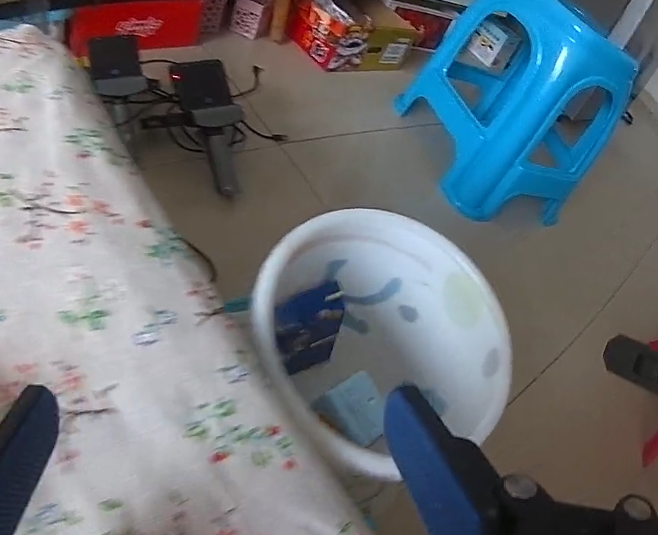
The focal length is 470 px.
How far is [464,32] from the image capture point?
0.89 meters

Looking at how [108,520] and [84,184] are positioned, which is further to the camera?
[84,184]

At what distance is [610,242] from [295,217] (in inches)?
39.30

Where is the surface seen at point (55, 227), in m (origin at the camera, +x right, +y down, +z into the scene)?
(-0.150, -0.023, 0.227)

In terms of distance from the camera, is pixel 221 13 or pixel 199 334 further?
pixel 221 13

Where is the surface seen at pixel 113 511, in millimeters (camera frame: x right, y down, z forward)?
(-86, 106, 165)

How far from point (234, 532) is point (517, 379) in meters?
0.69

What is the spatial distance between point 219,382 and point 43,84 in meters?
0.26

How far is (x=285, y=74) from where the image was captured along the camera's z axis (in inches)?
39.06

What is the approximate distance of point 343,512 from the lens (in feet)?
0.68

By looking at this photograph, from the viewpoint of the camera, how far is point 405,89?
1162 millimetres

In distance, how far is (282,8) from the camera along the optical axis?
0.98 meters

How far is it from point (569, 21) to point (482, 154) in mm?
324

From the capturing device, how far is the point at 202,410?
208mm

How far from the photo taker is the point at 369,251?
1.228ft

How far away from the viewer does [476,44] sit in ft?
5.12

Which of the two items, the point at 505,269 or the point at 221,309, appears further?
the point at 505,269
